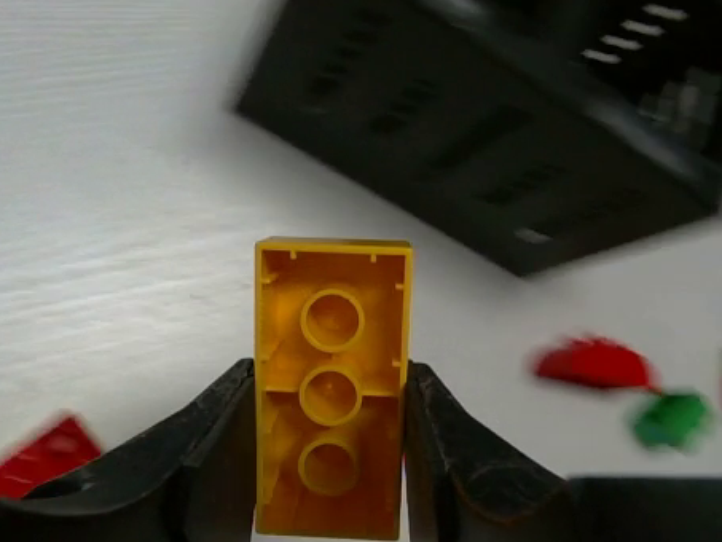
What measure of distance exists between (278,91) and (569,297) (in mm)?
199

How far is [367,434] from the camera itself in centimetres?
13.1

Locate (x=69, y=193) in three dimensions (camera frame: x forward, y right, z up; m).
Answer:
(0.267, -0.124, 0.033)

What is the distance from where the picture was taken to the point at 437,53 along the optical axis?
0.733 ft

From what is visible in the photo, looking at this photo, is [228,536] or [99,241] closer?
[228,536]

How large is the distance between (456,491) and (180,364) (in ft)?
0.714

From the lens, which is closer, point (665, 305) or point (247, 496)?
point (247, 496)

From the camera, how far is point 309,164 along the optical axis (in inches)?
12.30

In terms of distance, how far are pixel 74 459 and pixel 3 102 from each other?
15.4 centimetres

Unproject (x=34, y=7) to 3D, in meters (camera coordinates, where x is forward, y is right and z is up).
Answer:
(0.277, -0.143, 0.115)

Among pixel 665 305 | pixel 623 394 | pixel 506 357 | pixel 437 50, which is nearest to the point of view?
pixel 437 50

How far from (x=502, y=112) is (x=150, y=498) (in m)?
0.206

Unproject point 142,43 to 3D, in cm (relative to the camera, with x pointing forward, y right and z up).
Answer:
(29.2, -10.1, 10.4)

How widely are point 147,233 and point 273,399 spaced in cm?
17.0

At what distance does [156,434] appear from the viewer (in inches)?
3.75

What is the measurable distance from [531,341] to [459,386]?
53 millimetres

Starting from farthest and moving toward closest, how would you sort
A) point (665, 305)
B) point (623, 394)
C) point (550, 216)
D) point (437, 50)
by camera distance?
point (665, 305)
point (623, 394)
point (550, 216)
point (437, 50)

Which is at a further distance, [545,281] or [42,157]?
[545,281]

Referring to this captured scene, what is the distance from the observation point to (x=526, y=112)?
0.768 ft

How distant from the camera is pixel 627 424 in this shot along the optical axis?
358 millimetres

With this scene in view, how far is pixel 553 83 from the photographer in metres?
0.217

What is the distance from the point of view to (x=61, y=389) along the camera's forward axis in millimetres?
251

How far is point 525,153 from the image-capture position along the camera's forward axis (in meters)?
0.256
